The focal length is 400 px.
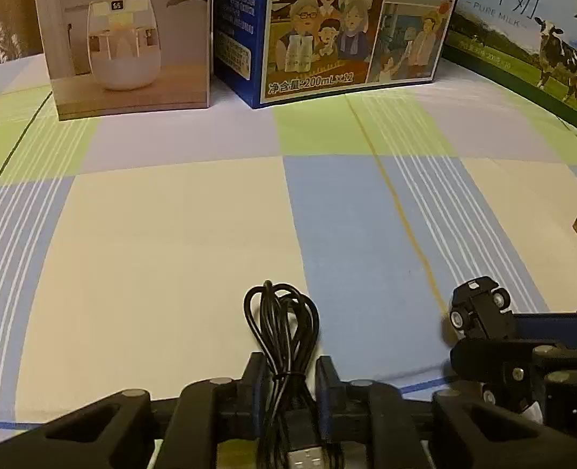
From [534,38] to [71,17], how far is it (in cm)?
48.4

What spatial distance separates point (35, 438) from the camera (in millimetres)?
60

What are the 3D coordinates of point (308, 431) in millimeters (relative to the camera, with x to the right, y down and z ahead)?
(7, 64, 119)

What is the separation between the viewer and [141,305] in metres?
0.183

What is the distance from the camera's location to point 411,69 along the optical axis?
373 mm

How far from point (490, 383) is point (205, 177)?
201mm

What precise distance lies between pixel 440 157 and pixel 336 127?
0.283 feet

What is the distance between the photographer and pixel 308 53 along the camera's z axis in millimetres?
304

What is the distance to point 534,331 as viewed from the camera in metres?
0.153

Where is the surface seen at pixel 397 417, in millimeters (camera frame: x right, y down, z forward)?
(24, 40, 80)

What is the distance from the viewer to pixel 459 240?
0.769 ft

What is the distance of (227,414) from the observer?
0.317 ft

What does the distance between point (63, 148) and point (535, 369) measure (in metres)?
0.318

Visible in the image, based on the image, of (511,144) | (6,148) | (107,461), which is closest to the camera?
(107,461)

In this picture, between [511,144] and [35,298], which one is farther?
[511,144]

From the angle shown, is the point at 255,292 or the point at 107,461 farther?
the point at 255,292

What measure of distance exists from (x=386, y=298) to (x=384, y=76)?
25.2 cm

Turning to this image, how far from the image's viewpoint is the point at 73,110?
0.288 metres

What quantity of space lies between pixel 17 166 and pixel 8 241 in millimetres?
82

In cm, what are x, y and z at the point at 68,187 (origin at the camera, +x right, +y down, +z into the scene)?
(-14.5, -3.3, 23.7)

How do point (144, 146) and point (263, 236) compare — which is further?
point (144, 146)

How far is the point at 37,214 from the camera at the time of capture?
21.8cm

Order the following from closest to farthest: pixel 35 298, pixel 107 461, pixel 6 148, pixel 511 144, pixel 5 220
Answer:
1. pixel 107 461
2. pixel 35 298
3. pixel 5 220
4. pixel 6 148
5. pixel 511 144
